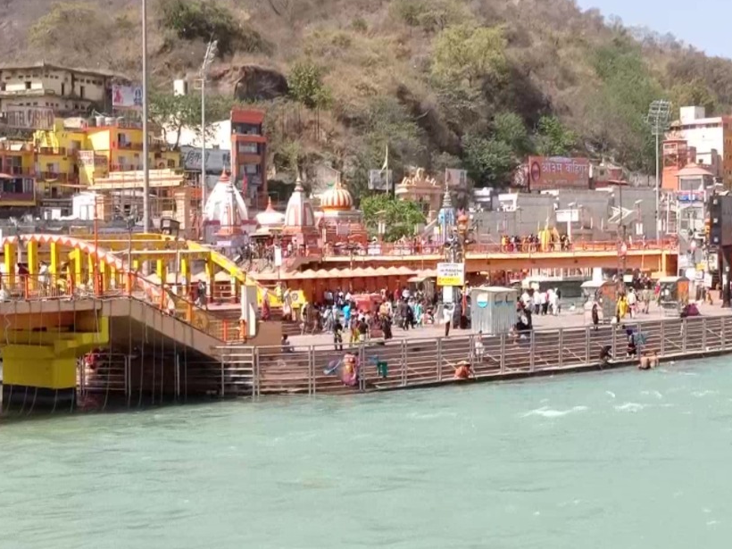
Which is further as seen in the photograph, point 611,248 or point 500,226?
point 500,226

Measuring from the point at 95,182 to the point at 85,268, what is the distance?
1536 inches

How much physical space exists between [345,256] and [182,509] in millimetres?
34164

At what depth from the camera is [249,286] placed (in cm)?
3942

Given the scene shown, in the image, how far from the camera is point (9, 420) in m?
34.7

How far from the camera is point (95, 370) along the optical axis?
1568 inches

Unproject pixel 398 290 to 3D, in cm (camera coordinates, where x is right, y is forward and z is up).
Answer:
(138, 5508, -68)

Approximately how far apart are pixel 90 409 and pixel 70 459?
313 inches

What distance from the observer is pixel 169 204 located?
76.0 meters

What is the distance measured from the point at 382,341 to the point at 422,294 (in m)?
13.7

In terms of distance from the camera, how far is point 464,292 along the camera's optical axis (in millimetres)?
48042

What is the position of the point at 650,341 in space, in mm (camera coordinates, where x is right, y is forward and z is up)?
(9733, 44559, -2292)

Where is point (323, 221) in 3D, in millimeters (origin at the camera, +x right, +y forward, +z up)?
(-2120, 65227, 2634)

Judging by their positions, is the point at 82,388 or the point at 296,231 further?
the point at 296,231

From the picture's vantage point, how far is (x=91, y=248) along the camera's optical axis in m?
37.5

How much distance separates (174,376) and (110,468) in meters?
10.4

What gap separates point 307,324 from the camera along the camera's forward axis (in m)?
46.1

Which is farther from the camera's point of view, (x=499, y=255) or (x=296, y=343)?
(x=499, y=255)

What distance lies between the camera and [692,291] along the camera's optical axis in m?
58.9

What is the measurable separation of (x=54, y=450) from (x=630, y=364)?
21051mm

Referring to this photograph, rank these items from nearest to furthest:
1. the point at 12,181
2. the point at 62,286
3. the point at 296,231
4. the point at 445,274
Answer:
the point at 62,286 < the point at 445,274 < the point at 296,231 < the point at 12,181

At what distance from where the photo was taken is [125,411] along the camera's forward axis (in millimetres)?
36248

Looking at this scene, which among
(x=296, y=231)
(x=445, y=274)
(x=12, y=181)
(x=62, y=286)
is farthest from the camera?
(x=12, y=181)
